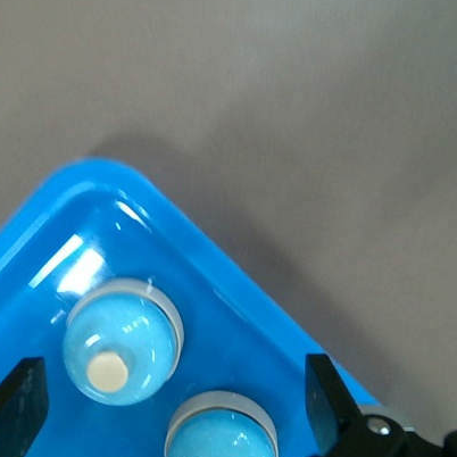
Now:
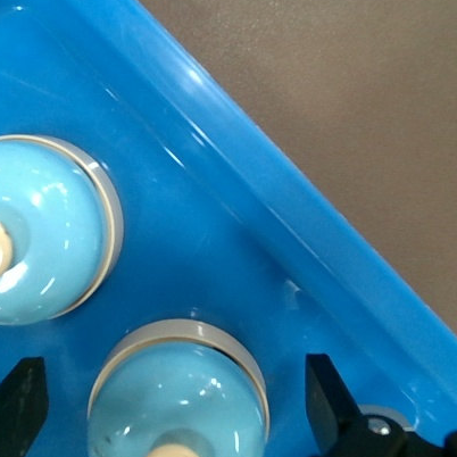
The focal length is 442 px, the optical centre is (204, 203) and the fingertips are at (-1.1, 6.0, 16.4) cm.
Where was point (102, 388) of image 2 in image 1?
[174, 439]
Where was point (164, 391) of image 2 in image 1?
[213, 443]
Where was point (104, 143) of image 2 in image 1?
[168, 280]
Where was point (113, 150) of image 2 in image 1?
[174, 284]
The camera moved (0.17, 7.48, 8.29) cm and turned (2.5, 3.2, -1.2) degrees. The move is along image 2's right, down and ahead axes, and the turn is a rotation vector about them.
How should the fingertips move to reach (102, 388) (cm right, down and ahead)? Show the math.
In image 1: (174, 439)
Lens distortion: small
Corrected for the turn = (174, 439) rotated by (-2.5, -3.2, 1.2) degrees = (143, 465)
Shift in y = 465 - 388 = 77 px
Pixels from centre = 465 - 203 = 262 px
Depth = (focal length × move down - pixels from centre × move ahead) / shift = (442 × 7.48 - 262 × 8.29) / 77 = (3306.16 - 2171.98) / 77 = 1134.18 / 77 = 14.7 cm
Right of the camera = (x - centre x) × depth / focal length = (102 - 204) × 14.7 / 442 = -3.4 cm
Down from the camera = (y - centre y) × depth / focal length = (388 - 203) × 14.7 / 442 = 6.2 cm
From the fingertips = (right, down, depth) - fingertips = (-3.4, 6.2, 14.7) - (-1.1, 6.0, 16.4) = (-2.3, 0.2, -1.7) cm
If I closed now, would that point be between the fingertips? maybe
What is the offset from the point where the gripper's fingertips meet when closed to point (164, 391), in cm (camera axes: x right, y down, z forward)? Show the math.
In image 1: (213, 443)
Lens distortion: small
Corrected for the turn = (213, 443) rotated by (-2.5, -3.2, 1.2) degrees = (183, 469)
Shift in y = 469 - 391 = 78 px
Pixels from centre = 469 - 203 = 266 px
Depth = (focal length × move down - pixels from centre × move ahead) / shift = (442 × 7.48 - 266 × 8.29) / 78 = (3306.16 - 2205.14) / 78 = 1101.02 / 78 = 14.1 cm
Right of the camera = (x - centre x) × depth / focal length = (164 - 204) × 14.1 / 442 = -1.3 cm
Down from the camera = (y - centre y) × depth / focal length = (391 - 203) × 14.1 / 442 = 6.0 cm
From the fingertips = (right, down, depth) - fingertips = (-1.3, 6.0, 14.1) - (-1.1, 6.0, 16.4) = (-0.2, 0.0, -2.3) cm
If I closed now, would that point be between the fingertips? yes
